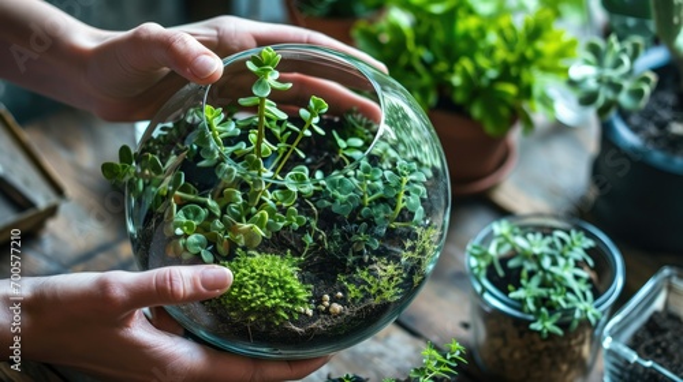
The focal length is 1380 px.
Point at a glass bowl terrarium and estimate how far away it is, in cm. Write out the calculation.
Pixel: (291, 201)
Edge pixels: (108, 163), (444, 233)
Span in pixels = sqrt((444 - 108)^2 + (233 - 163)^2) = 343 px
True span: about 20.5 cm
Distance = focal length * true span / span in pixels = 1380 * 20.5 / 343 = 82.5 cm
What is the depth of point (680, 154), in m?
1.036
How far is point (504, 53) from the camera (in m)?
1.066
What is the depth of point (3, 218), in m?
1.014
